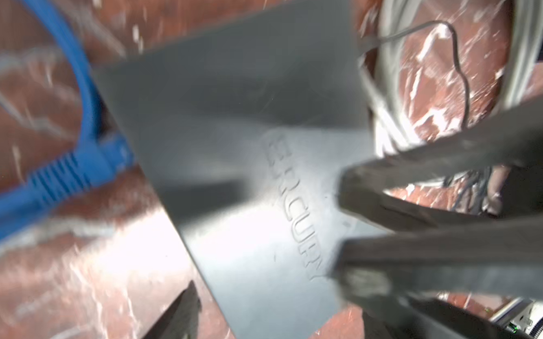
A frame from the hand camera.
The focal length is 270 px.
closer to camera: the plug located at (73, 176) or the spot at (268, 239)?
Answer: The plug located at (73, 176)
Please report the distance between the lens and the flat dark grey slab located at (229, 117). (in mm)
Answer: 104 millimetres
The spot at (38, 68) is how far from the camera (mm)?
Answer: 95 millimetres
Work out whether the spot at (527, 278) or the spot at (58, 125) is the more distant one.
Answer: The spot at (58, 125)
What's the depth of the spot at (472, 133) in this frame (mm)?
Answer: 77 millimetres
